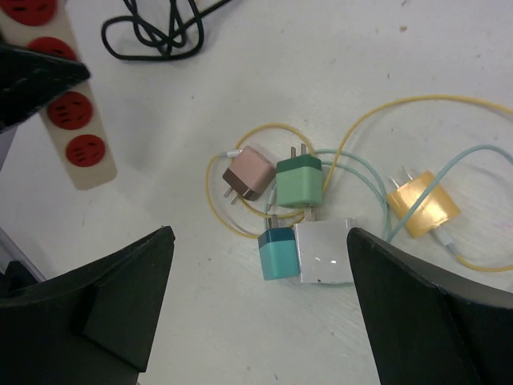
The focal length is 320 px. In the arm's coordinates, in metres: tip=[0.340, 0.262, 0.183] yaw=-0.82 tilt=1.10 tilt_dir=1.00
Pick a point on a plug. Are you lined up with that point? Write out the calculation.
Plug: pixel (298, 172)
Spot straight below the gripper: (332, 242)
Offset right in the image: about -0.026 m
Offset up in the image: about 0.063 m
Image right, in the arm's axes = (cos(yaw), sin(yaw)) = (cos(-0.82), sin(-0.82)) = (0.682, -0.731)
Image up, in the arm's axes = (-sin(yaw), cos(yaw)) = (0.731, 0.682)
Move = offset right * image right + offset up * image up = -0.026 * (0.682, -0.731) + 0.063 * (0.731, 0.682) = (0.028, 0.062) m
Target = tip + move = (0.340, 0.262) + (0.028, 0.062) = (0.368, 0.324) m
Distance to move = sqrt(0.028^2 + 0.062^2) = 0.068 m
Lined up (within 0.02 m)? 0.068 >= 0.02, so no
